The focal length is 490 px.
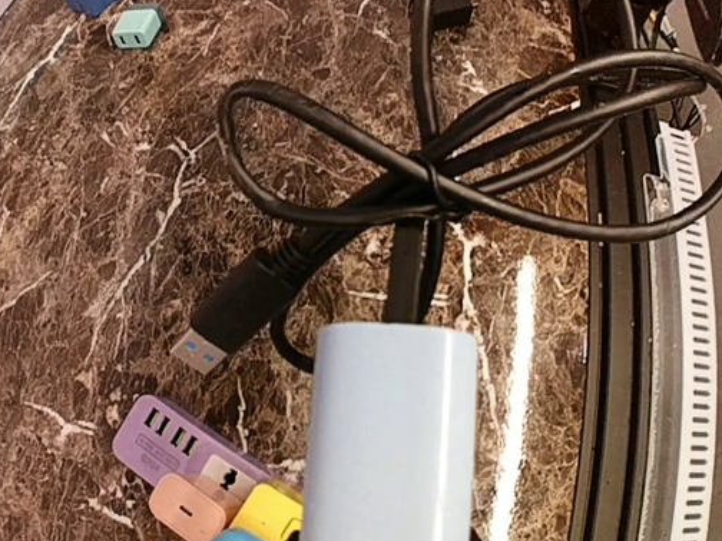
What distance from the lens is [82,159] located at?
38.5cm

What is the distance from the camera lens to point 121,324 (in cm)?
33.3

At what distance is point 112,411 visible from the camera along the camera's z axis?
0.31 meters

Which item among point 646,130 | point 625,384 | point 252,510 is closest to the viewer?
point 252,510

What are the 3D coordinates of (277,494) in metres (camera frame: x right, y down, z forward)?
(-0.040, 0.105, 0.213)

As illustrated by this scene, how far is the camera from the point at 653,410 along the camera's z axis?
0.31 meters

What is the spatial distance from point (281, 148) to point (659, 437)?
1.222 ft

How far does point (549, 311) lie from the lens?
34.2 centimetres

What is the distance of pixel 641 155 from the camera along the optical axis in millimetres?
396

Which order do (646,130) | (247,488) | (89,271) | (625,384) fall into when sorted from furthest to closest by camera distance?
(646,130) → (89,271) → (625,384) → (247,488)

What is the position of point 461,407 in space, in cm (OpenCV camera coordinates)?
(1.5, 2.1, 7.1)

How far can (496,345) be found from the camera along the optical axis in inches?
13.07

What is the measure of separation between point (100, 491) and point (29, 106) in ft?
1.25

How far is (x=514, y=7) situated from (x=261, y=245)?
0.37m

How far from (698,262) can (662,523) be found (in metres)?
0.22

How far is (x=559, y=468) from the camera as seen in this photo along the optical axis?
301 millimetres

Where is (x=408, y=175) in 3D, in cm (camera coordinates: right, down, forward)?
(1.0, -2.1, 10.4)

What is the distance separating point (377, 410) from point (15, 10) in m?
0.71

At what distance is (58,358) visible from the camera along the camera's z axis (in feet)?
1.06

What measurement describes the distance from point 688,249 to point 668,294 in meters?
0.05

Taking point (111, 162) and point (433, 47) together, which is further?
point (433, 47)

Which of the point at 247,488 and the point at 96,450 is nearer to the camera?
the point at 247,488

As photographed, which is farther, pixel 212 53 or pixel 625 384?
pixel 212 53
